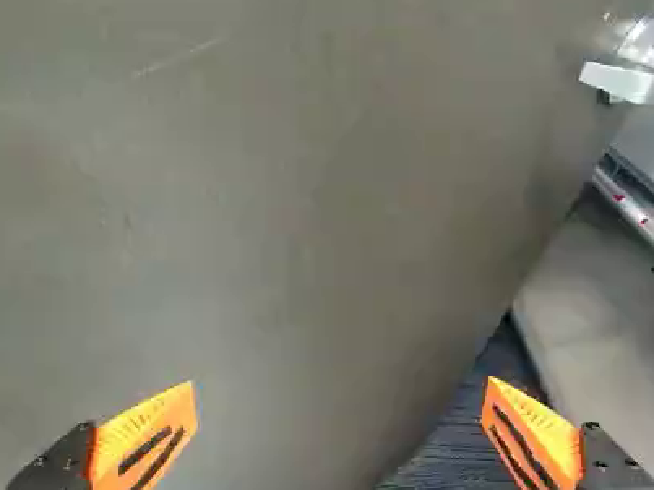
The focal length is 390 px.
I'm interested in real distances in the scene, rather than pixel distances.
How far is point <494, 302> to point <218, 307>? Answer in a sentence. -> Measured in 3D, the distance from point <494, 302> to point <218, 307> is 18.1 inches.
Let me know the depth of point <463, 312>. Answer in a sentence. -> Point <463, 312> is at a depth of 21.6 inches.
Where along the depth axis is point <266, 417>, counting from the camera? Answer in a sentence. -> In camera coordinates, point <266, 417> has a depth of 16.9 inches.
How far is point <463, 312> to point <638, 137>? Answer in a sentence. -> The vector from point <463, 312> to point <638, 137> has a length of 31.1 inches.
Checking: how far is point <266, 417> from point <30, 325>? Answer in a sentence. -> The straight-line distance between point <266, 417> and point <30, 325> is 10.9 inches.
